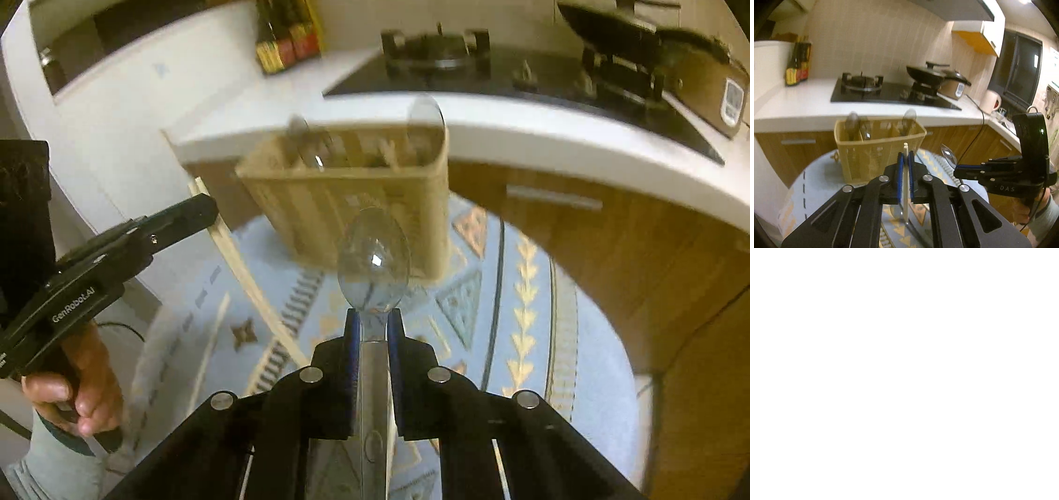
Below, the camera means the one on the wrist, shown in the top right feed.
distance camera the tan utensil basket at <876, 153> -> approximately 206 mm
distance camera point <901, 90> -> approximately 640 mm
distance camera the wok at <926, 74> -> approximately 606 mm
